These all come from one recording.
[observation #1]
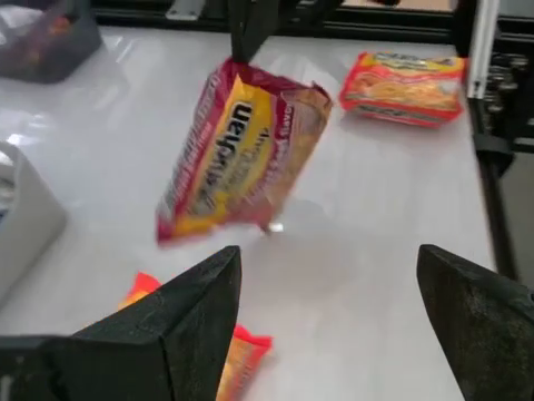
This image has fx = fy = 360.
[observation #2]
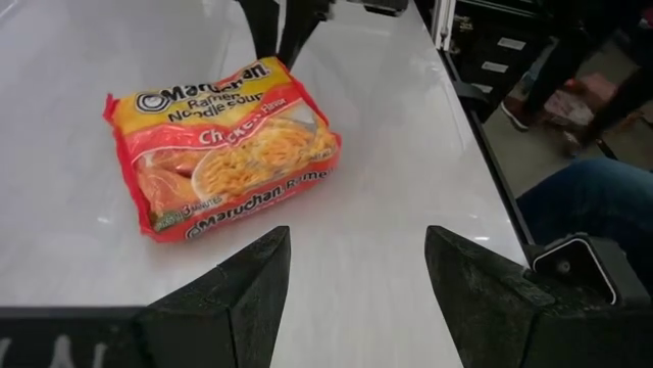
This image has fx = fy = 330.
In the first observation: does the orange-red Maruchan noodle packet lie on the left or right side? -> Right.
